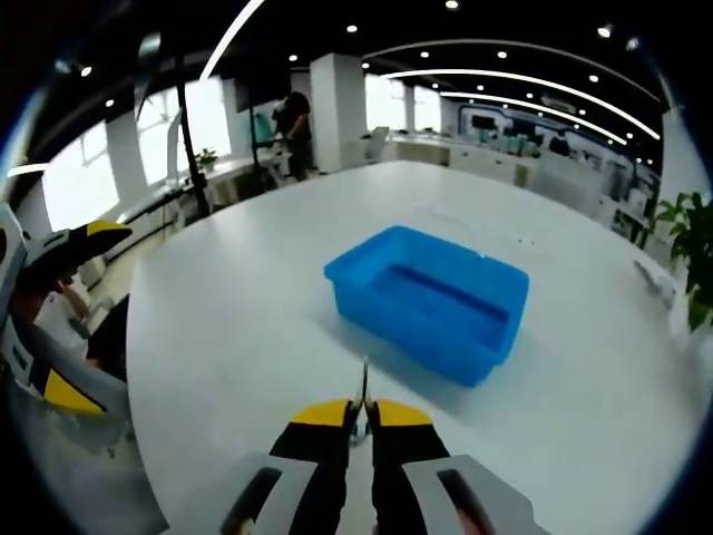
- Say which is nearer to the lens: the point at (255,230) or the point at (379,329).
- The point at (379,329) sits closer.
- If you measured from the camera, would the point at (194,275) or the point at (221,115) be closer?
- The point at (194,275), it seems.
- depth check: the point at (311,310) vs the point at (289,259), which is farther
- The point at (289,259) is further away.
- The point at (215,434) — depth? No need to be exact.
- Depth: 0.14m.
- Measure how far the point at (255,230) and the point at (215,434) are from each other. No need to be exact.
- Roughly 0.39m.
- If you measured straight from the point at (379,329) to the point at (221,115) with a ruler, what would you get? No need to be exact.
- About 4.03m apart.
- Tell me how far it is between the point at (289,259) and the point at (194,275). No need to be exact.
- ~0.17m
